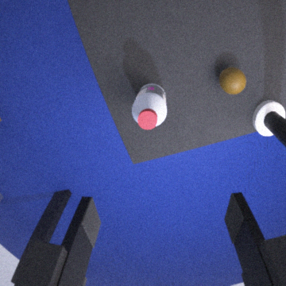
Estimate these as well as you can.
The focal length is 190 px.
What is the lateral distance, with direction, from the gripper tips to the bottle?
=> 0.016 m left
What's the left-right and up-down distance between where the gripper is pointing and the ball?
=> 0.138 m right, 0.050 m up
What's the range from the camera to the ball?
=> 0.323 m
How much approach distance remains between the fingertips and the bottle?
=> 0.204 m
